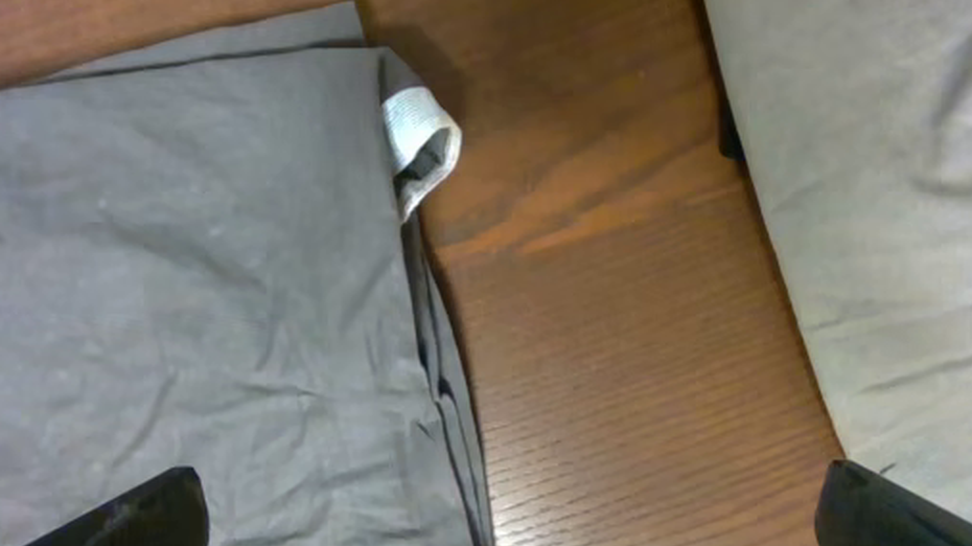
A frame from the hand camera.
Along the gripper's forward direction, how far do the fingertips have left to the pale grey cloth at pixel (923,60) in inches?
6.7 inches.
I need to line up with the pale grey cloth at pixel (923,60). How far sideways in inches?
Right: 6.0 inches.
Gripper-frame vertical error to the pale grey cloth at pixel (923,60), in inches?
Up: 2.1 inches.
